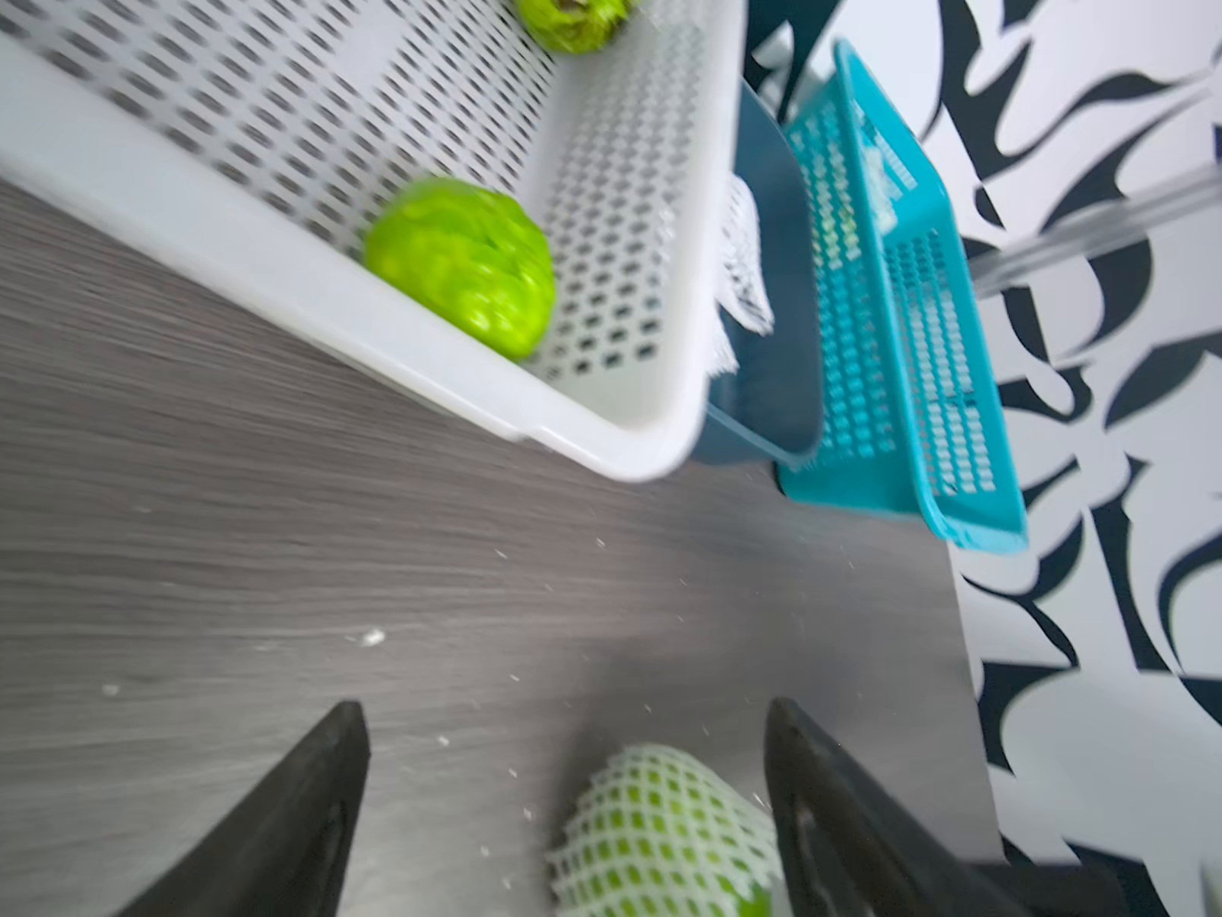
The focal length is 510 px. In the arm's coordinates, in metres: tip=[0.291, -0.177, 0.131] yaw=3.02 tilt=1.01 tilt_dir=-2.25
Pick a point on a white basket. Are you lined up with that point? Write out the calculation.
White basket: pixel (224, 128)
Going straight down, the gripper lands at: (346, 685)
Gap right in the picture: about -0.070 m
Gap up in the picture: about 0.180 m
Picture right, in the arm's axes = (cos(yaw), sin(yaw)) = (cos(3.02), sin(3.02)) = (-0.993, 0.121)
Picture up, in the arm's axes = (-sin(yaw), cos(yaw)) = (-0.121, -0.993)
Move = gap right * picture right + gap up * picture up = -0.070 * (-0.993, 0.121) + 0.180 * (-0.121, -0.993) = (0.048, -0.187) m
New position = tip + move = (0.291, -0.177) + (0.048, -0.187) = (0.339, -0.364) m
Length of the move = sqrt(0.048^2 + (-0.187)^2) = 0.193 m
Lined up (within 0.02 m)? 0.193 >= 0.02, so no
